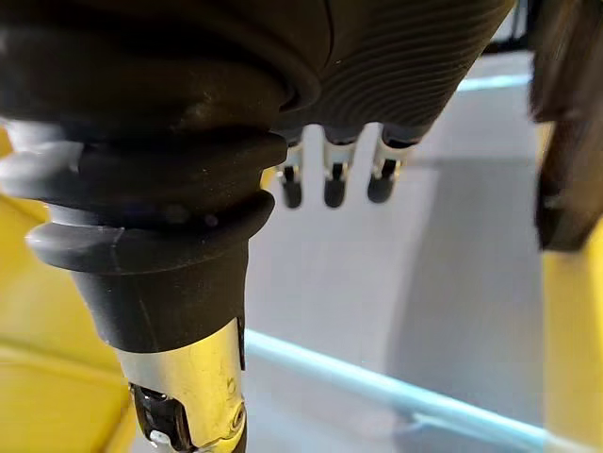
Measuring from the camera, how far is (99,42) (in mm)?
39

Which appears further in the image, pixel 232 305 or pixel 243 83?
pixel 232 305

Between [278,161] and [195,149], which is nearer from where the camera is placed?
[195,149]

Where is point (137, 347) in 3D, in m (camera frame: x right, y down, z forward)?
(-0.039, 0.027, 0.071)

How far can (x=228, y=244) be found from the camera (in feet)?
0.207

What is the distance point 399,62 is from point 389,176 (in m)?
0.100

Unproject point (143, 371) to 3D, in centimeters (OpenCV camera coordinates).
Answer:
(-4.0, 3.5, 7.5)

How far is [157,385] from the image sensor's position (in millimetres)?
78

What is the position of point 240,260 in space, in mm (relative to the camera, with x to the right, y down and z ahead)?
(-14, 6, 77)

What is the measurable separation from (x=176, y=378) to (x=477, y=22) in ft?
0.370

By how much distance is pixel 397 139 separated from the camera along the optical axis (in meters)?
0.122

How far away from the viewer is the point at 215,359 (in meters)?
0.081

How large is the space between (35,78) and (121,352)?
6.2 cm

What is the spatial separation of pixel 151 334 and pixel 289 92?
0.066m

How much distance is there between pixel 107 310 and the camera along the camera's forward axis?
0.065 metres

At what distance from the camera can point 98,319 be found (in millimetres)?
68

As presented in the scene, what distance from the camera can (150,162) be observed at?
4.9cm

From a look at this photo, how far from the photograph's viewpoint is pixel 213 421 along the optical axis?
8.9 cm

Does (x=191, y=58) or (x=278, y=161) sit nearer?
(x=191, y=58)
